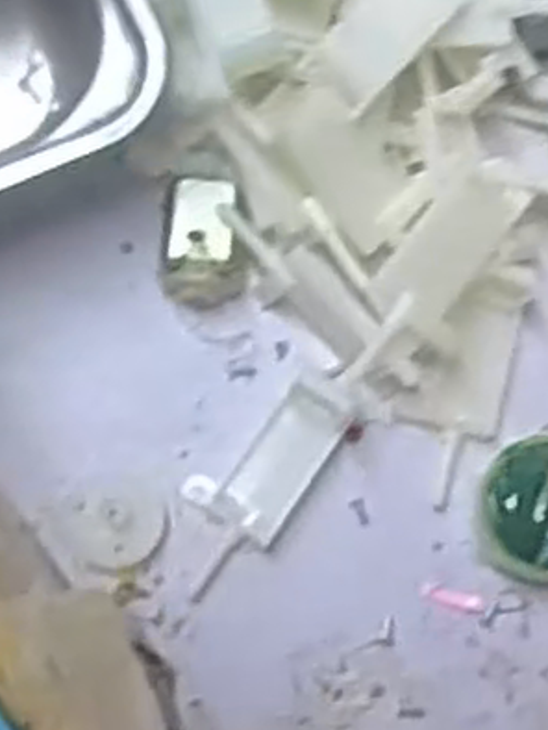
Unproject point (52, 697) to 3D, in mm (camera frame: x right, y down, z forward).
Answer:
(-44, 66, 259)

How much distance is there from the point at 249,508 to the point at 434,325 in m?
0.06

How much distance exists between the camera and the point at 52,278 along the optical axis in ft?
1.05

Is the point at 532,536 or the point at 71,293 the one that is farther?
the point at 71,293

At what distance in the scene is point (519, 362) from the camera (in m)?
0.31

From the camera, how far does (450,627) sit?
0.30 metres

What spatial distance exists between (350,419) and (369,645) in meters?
0.05

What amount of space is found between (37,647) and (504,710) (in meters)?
0.11

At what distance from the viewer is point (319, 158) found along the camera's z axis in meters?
0.30

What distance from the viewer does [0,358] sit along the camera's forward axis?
0.32m

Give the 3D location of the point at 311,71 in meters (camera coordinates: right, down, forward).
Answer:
(0.009, -0.067, 0.299)

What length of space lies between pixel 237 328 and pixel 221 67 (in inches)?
2.46

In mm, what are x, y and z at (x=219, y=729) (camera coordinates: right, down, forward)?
(-13, 84, 299)

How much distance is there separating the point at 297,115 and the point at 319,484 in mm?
86

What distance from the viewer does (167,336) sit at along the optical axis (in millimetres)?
315

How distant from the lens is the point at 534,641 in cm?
30.3

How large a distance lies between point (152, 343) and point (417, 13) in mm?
99

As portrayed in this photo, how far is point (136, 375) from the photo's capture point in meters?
0.32

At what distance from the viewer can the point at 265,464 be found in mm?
306
